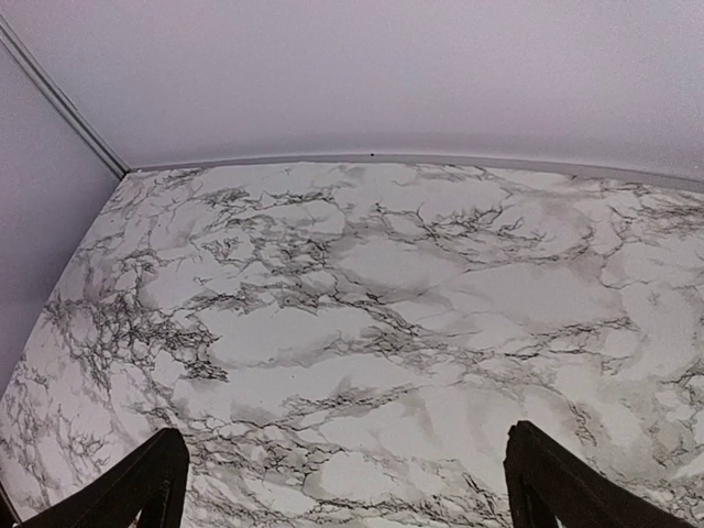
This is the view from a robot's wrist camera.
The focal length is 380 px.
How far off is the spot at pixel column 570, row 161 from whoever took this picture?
38.4 centimeters
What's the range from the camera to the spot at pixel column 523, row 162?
40.8 centimeters
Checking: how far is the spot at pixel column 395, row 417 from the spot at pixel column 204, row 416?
20.5 centimeters
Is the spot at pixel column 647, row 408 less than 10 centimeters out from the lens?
no
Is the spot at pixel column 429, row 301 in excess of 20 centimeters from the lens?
yes
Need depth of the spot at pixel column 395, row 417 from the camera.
30.6 centimeters
